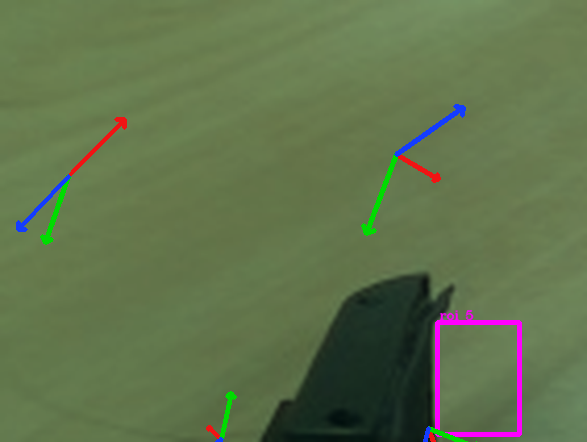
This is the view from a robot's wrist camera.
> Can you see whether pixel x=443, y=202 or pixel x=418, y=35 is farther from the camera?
Probably pixel x=418, y=35.
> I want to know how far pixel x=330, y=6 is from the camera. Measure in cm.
Looks like 17.0 centimeters.
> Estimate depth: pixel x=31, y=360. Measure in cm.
The camera is 14.2 centimeters from pixel x=31, y=360.
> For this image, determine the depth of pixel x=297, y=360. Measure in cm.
Around 13.1 centimeters.
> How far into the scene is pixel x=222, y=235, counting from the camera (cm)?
The camera is 14.7 centimeters from pixel x=222, y=235.
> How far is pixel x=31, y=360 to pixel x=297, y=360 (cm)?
Roughly 3.9 centimeters.
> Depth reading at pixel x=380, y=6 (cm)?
The depth is 16.7 centimeters.
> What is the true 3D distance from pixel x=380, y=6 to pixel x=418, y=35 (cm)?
Somewhere around 1.0 centimeters.
